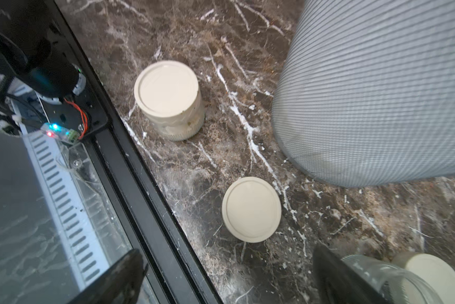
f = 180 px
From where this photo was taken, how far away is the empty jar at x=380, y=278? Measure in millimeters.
The range from the camera to the empty jar at x=380, y=278 is 181 mm.
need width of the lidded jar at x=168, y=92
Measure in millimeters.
The lidded jar at x=168, y=92 is roughly 74 mm across.
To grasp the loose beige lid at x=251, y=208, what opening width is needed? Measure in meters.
Side to side, the width of the loose beige lid at x=251, y=208 is about 0.080 m.
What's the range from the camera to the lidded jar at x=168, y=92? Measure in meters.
The camera is separated from the lidded jar at x=168, y=92 by 0.216 m.
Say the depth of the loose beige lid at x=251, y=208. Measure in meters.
Relative to the camera, the loose beige lid at x=251, y=208 sits at a depth of 0.234 m.
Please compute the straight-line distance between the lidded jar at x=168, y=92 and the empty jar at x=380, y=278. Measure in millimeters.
As the crow flies, the lidded jar at x=168, y=92 to the empty jar at x=380, y=278 is 300 mm.
